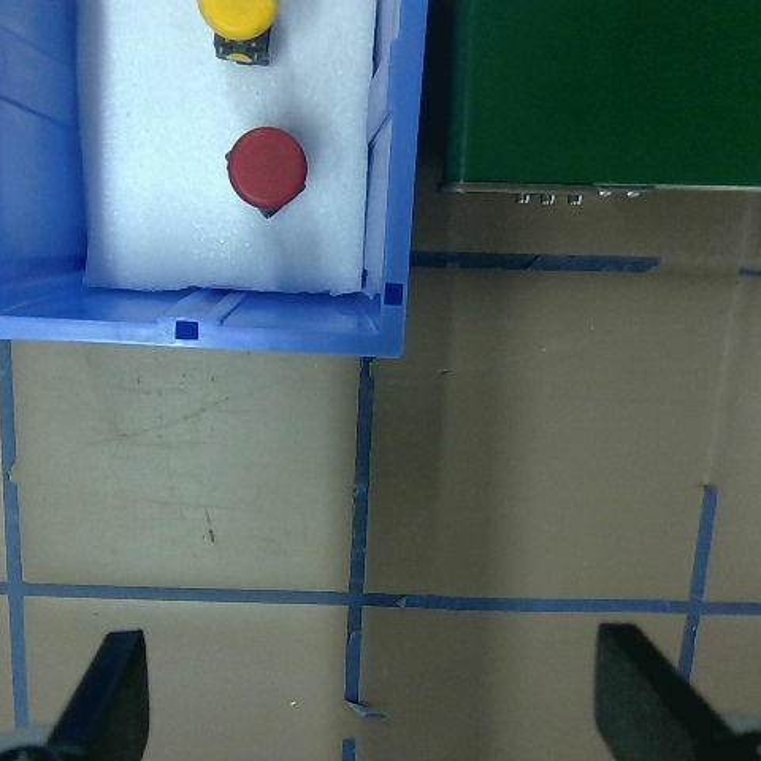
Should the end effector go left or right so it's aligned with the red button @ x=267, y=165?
left
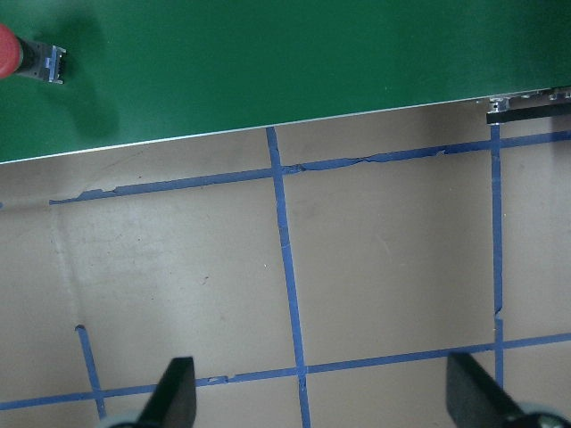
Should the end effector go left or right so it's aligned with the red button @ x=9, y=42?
left
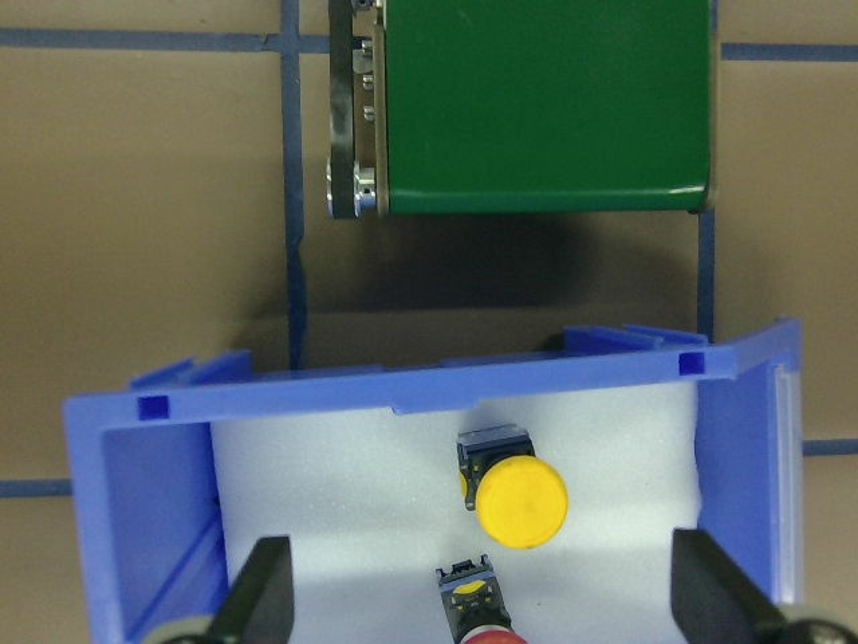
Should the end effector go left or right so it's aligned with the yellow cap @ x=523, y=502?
right
